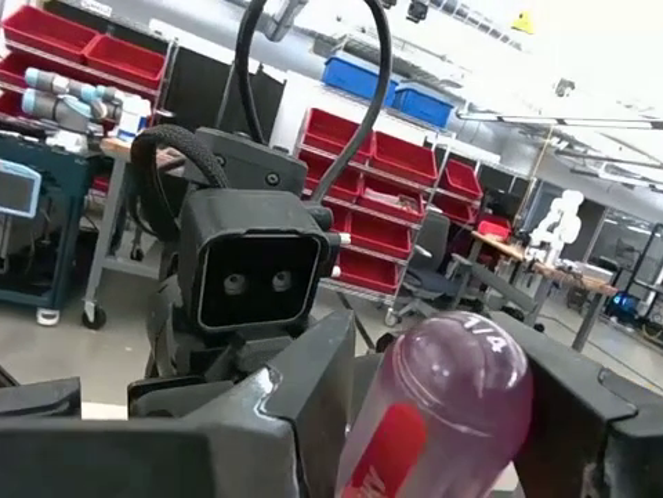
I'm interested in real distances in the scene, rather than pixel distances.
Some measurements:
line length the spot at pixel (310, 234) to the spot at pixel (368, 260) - 355 cm
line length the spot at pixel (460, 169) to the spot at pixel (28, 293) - 380 cm
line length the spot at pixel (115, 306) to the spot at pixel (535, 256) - 286 cm
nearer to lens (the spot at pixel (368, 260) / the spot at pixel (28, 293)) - the spot at pixel (28, 293)
